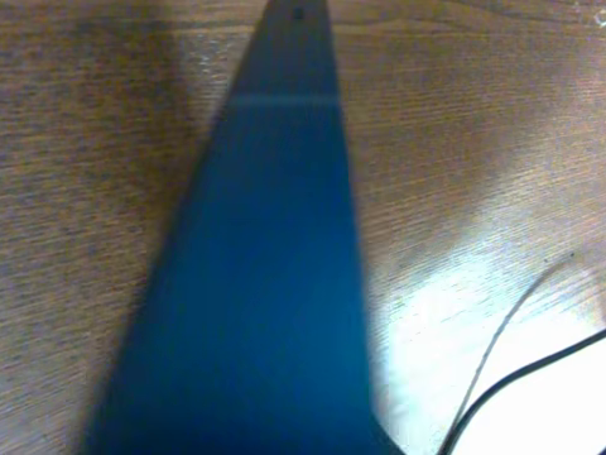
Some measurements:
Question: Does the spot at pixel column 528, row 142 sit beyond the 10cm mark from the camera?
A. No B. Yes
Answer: B. Yes

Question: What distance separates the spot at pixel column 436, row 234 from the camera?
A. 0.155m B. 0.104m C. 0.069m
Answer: A. 0.155m

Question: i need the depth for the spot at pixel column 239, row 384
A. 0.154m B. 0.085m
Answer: B. 0.085m

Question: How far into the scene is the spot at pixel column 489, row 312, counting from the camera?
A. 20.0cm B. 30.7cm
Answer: A. 20.0cm

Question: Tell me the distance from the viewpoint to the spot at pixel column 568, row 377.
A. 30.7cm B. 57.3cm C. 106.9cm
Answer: A. 30.7cm

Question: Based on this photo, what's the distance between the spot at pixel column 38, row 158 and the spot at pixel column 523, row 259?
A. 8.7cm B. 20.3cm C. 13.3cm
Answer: B. 20.3cm

